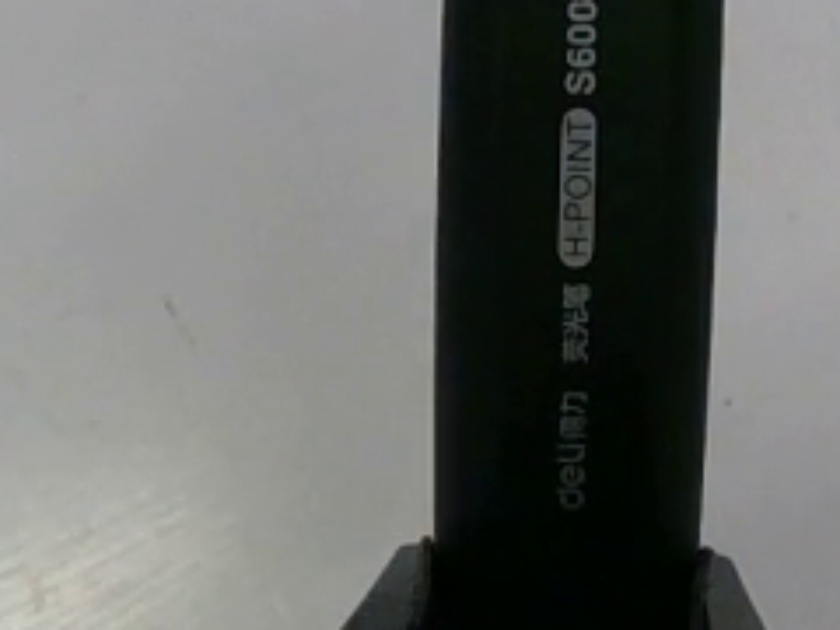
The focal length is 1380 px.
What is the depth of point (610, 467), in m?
0.128
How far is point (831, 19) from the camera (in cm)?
44.4
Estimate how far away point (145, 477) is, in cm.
37.5
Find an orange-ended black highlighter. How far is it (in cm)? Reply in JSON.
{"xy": [582, 22], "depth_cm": 11.5}
